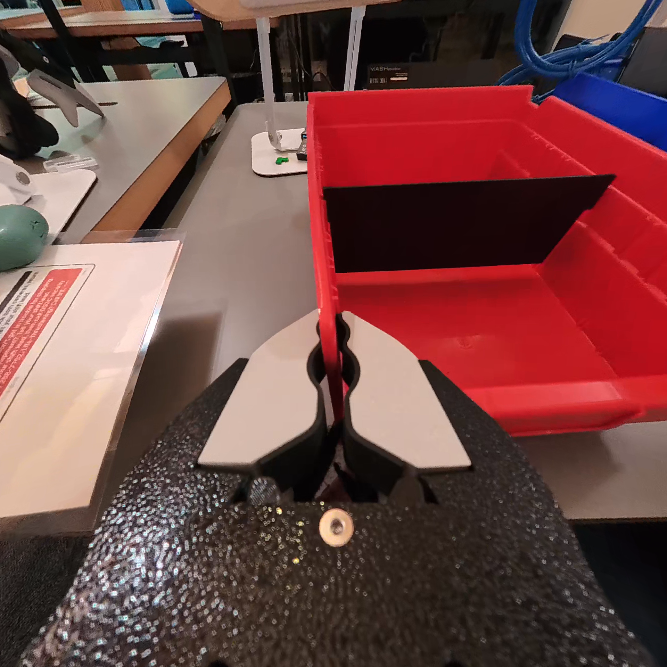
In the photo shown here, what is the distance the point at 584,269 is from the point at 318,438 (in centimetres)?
24.6

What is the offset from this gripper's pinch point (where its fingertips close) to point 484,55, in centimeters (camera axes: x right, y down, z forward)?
(86.6, -159.0, 146.3)

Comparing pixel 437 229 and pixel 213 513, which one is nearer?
pixel 213 513

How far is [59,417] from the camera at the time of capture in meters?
0.13

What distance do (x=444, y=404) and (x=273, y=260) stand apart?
0.784 feet

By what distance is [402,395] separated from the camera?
81 millimetres

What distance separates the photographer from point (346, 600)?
1.64 inches

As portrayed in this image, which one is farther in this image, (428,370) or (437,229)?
(437,229)

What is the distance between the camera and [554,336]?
210 mm

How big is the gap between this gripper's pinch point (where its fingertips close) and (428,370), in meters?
0.07

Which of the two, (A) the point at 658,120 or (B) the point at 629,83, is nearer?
(A) the point at 658,120

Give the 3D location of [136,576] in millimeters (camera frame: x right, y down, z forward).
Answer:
(-31, 38, 44)

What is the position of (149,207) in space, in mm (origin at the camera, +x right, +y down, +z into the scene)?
(-199, -136, 303)

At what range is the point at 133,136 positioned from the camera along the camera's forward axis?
365 millimetres

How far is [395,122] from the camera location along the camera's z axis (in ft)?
0.89

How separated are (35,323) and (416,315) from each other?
25.1 cm

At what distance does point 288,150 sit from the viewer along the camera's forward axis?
426 mm

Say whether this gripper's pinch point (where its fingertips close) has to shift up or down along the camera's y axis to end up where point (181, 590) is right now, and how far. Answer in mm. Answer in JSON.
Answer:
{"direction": "down", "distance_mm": 48}

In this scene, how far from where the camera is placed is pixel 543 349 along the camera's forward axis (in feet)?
0.67

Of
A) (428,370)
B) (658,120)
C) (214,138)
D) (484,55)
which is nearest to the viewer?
(428,370)

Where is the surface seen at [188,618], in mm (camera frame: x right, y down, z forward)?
(-21, 41, 40)

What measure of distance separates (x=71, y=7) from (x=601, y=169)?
9.264 feet

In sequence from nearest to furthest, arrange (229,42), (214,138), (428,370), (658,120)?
(428,370) → (658,120) → (214,138) → (229,42)

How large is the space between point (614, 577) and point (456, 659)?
0.27 metres

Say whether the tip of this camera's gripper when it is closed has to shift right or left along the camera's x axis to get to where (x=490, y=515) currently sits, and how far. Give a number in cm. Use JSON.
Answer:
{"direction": "right", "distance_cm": 3.0}

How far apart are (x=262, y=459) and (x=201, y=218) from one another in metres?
0.34

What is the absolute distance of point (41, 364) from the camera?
150mm
